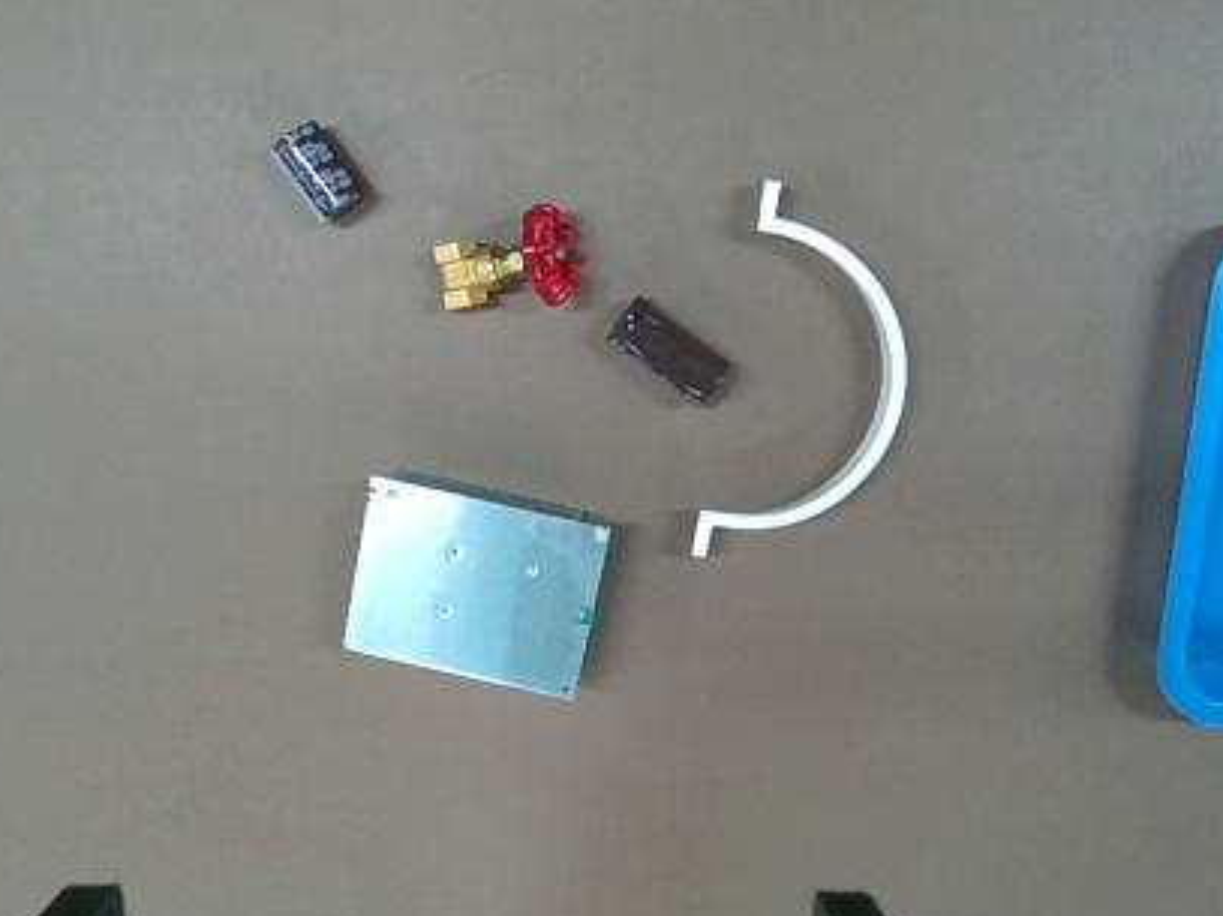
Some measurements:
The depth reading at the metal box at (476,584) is 62.2 cm.
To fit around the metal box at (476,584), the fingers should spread 13.0 cm.
